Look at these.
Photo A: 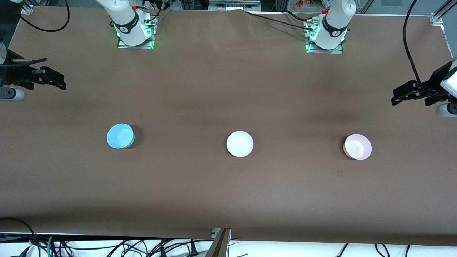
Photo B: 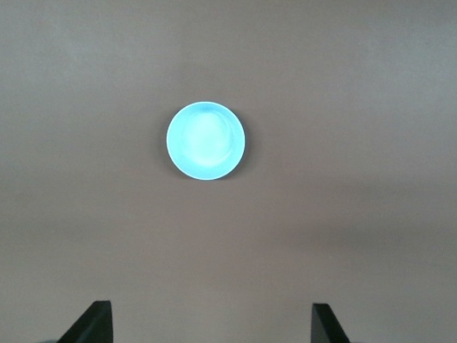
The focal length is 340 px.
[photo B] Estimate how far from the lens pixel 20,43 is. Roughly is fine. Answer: 54 centimeters
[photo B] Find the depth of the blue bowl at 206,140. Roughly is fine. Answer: 56 centimeters
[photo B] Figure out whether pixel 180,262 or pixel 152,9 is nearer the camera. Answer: pixel 152,9
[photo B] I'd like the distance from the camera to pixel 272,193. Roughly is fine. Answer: 58 centimeters
